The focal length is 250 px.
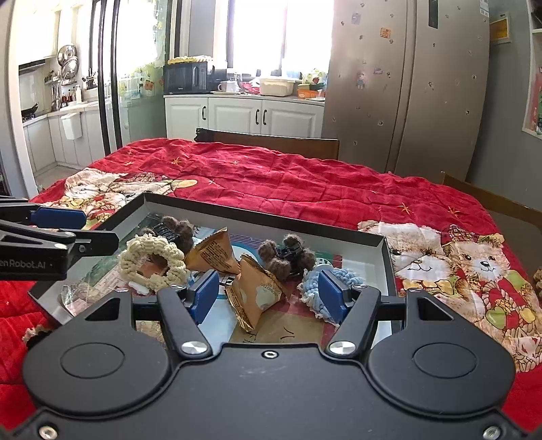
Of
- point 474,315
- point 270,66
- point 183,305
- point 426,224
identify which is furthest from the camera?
point 270,66

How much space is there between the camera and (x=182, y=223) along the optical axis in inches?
10.68

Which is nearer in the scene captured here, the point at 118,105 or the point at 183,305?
the point at 183,305

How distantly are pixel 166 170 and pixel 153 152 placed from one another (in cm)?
13.6

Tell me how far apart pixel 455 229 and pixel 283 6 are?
2.247 m

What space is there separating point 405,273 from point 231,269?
0.204 m

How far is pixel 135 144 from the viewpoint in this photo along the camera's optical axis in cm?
62.9

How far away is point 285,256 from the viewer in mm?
239

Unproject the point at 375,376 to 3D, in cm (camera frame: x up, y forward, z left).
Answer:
(-3.4, 4.2, -2.2)

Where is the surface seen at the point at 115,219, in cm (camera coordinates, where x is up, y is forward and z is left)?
(-0.8, 27.5, 19.3)

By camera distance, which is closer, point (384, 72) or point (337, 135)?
point (384, 72)

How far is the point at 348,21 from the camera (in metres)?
0.969

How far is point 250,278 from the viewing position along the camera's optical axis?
200 mm

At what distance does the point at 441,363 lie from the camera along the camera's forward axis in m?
0.040

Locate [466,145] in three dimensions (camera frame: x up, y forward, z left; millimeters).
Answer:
(379, 1053, -1102)

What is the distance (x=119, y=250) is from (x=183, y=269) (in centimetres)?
10.8

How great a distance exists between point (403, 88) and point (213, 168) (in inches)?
44.32

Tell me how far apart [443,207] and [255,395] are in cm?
52.0

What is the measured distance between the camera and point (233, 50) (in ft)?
6.479

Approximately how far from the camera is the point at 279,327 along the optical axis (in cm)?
20.1

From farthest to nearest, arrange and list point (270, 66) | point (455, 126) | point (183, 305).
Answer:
point (270, 66), point (455, 126), point (183, 305)

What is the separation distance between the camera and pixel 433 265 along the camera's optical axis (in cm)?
27.7

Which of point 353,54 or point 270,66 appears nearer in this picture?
point 353,54
